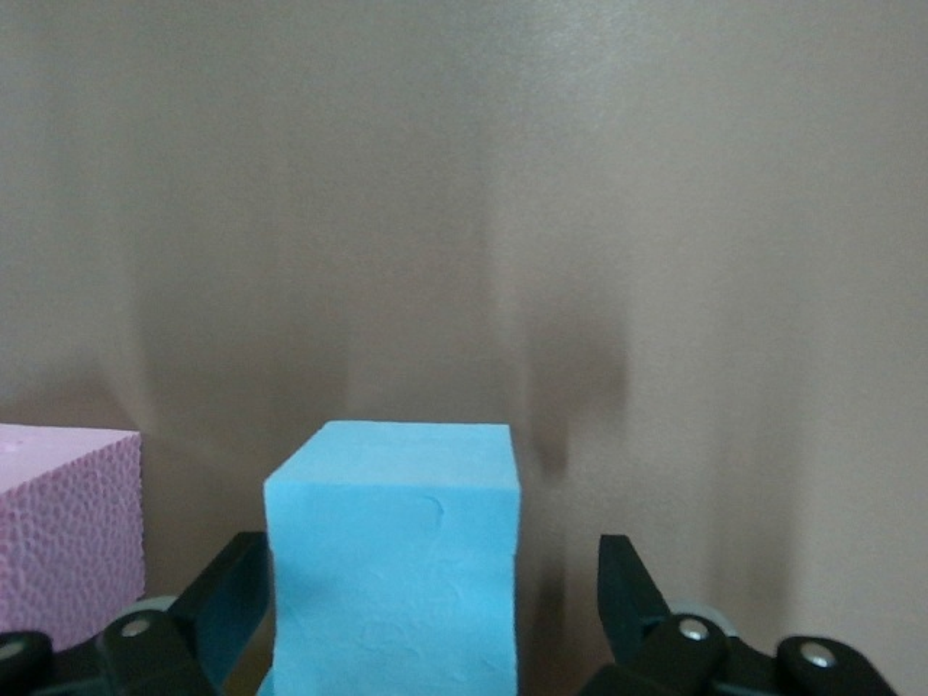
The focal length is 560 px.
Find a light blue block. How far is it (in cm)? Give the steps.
Location: (395, 515)
Edge pixels: (274, 558), (513, 562)
Apparent size = √((513 - 274)² + (562 - 558)²) = 239 px
Actual size ≈ 5.5 cm
Distance from the camera = focal length · actual size / apparent size = 560 · 5.5 / 239 = 12.9 cm
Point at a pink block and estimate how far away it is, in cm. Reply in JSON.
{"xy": [73, 561], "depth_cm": 16.1}
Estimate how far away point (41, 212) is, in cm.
18.1
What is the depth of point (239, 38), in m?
0.174
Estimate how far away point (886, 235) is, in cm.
17.8
